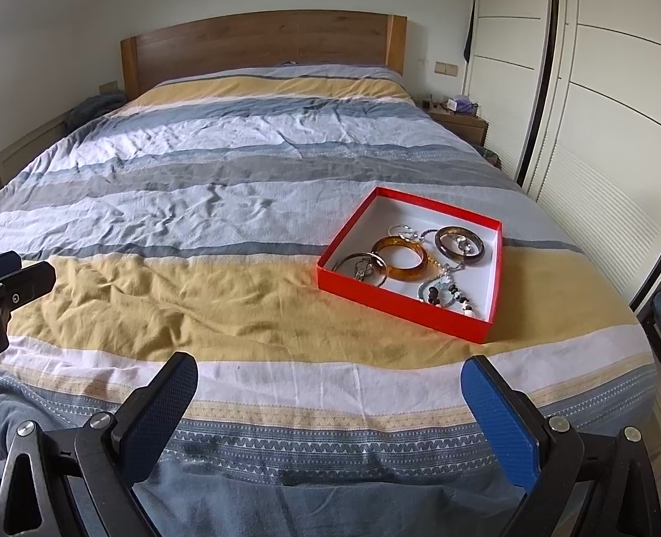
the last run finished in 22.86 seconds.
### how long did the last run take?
22.86 seconds

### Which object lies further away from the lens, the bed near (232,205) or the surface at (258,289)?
My answer is the bed near (232,205).

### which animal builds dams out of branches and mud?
beavers build dams out of branches and mud.

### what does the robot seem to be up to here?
it looks like it's about to handle the jewellery or the box on the bed.

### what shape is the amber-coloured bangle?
it's round, like a ring.

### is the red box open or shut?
it's open, so you can see what's inside.

